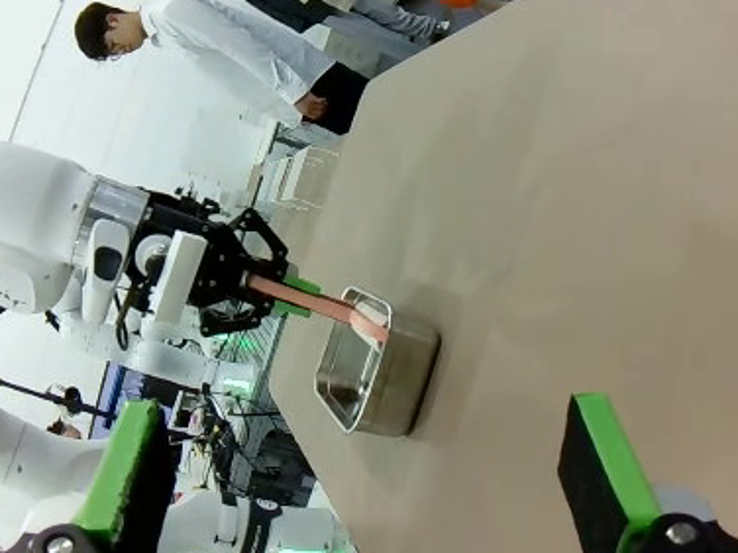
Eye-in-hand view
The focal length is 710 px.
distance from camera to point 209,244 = 63cm
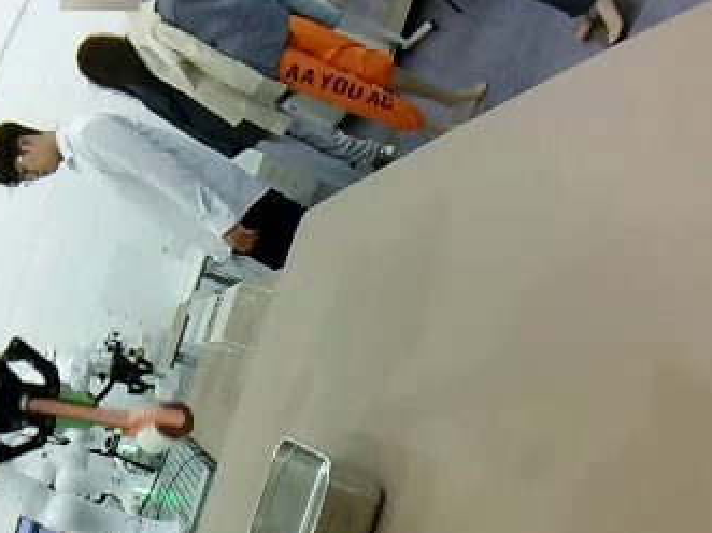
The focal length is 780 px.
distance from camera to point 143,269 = 424cm
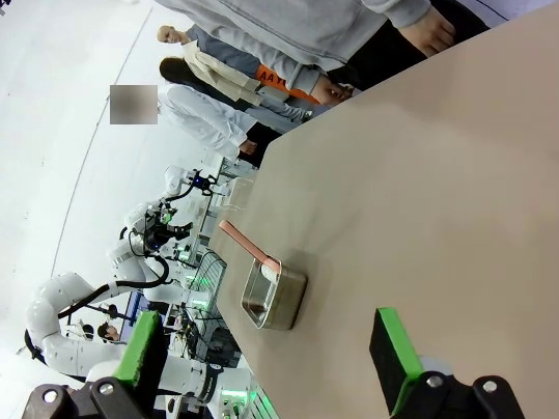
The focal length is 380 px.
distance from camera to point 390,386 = 11cm
